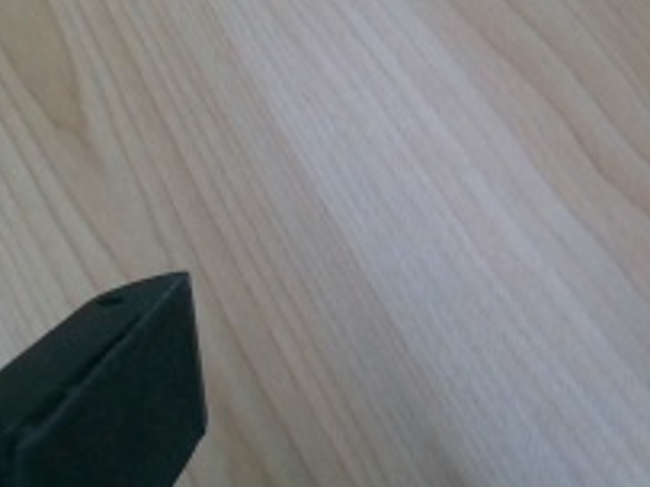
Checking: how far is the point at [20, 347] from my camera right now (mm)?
The distance between the lens and the point at [20, 347] is 138 millimeters.
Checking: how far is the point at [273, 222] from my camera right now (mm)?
The distance between the lens and the point at [273, 222] is 154 millimeters.
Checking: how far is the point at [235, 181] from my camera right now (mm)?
The distance between the lens and the point at [235, 181] is 157 millimeters.
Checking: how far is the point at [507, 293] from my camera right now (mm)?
The distance between the lens and the point at [507, 293] is 154 millimeters.
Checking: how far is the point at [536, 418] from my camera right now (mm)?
The distance between the lens and the point at [536, 418] is 144 millimeters.
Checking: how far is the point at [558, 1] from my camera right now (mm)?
The distance between the lens and the point at [558, 1] is 194 millimeters.
